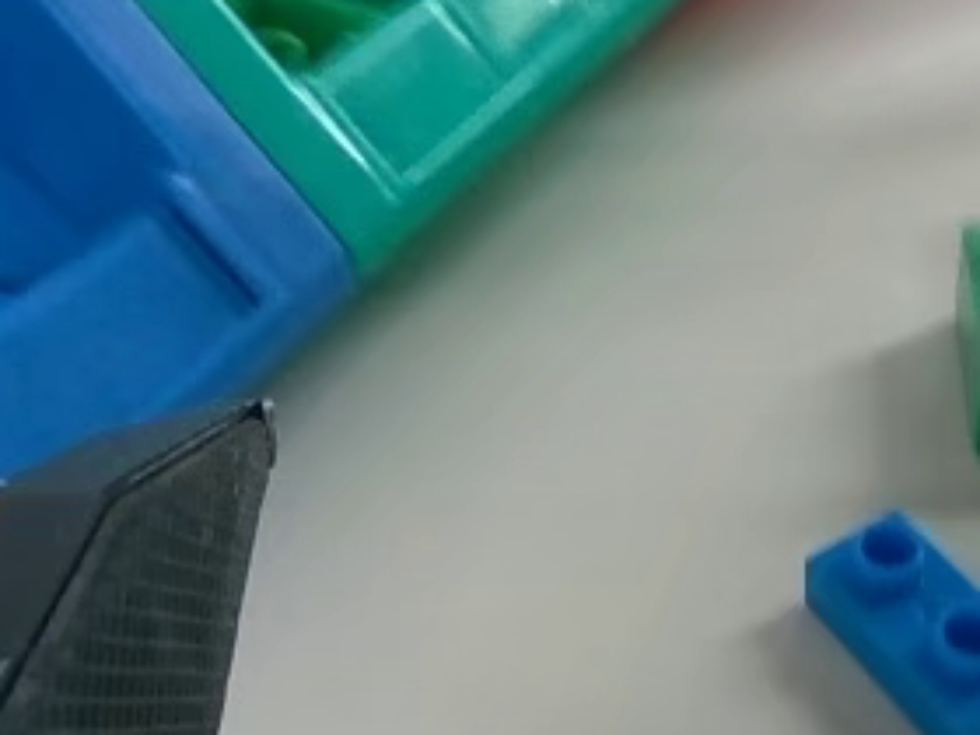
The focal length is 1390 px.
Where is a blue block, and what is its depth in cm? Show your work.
Location: (943, 649)
Edges: (879, 681), (977, 592)
Span in pixels = sqrt((977 - 879)^2 + (681 - 592)^2) = 132 px
Actual span ≈ 1.6 cm
Distance = focal length * actual span / span in pixels = 1390 * 1.6 / 132 = 16.8 cm
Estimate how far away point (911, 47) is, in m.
0.280
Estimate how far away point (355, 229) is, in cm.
20.3
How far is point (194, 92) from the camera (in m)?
0.191
